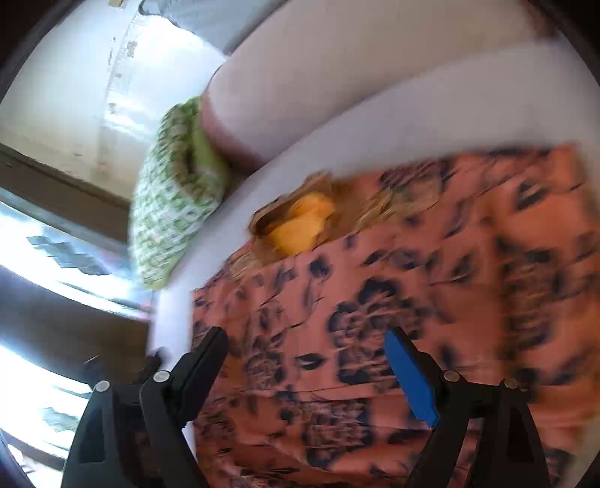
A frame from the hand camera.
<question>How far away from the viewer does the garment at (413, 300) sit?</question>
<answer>about 14.5 centimeters</answer>
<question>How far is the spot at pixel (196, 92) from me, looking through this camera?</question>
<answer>about 57.6 centimeters</answer>
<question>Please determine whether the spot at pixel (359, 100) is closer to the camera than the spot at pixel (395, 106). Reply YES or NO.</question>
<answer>NO</answer>
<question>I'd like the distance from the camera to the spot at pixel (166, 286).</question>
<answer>about 74.1 centimeters</answer>
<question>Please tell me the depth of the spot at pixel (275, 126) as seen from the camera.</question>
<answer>about 40.0 centimeters</answer>
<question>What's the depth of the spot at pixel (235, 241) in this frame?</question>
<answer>about 40.6 centimeters</answer>
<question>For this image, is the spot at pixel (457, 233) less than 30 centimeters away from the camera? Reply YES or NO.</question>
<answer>YES</answer>
